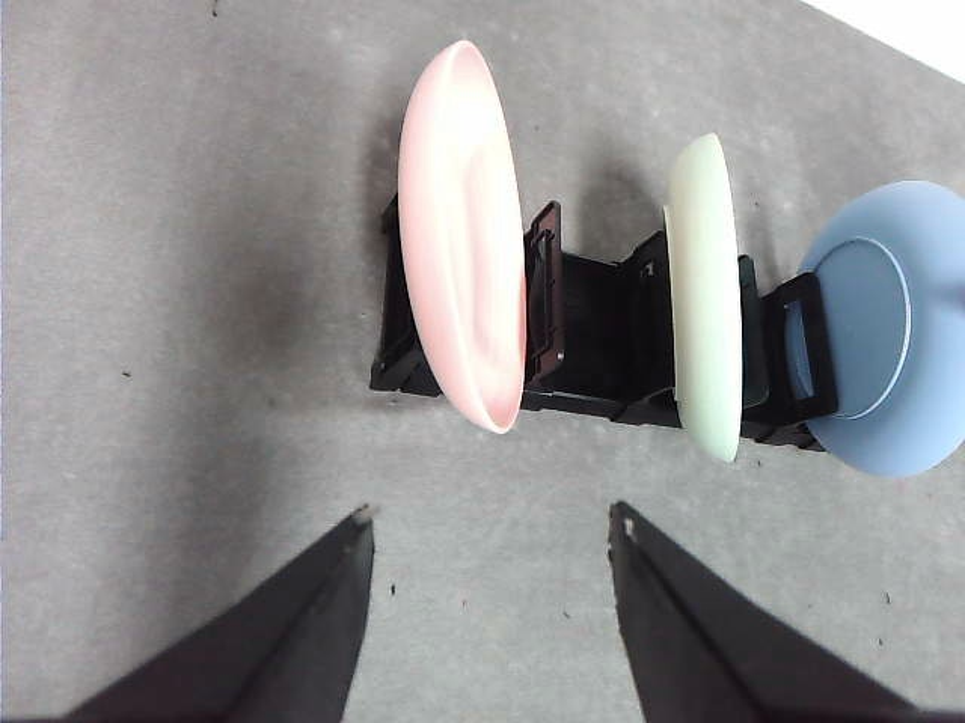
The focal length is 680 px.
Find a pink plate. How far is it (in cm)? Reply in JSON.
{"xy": [487, 317], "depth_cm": 38.4}
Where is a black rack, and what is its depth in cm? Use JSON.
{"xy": [597, 315], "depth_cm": 47.9}
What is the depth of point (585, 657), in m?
0.410
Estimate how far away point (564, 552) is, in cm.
42.6
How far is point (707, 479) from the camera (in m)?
0.491
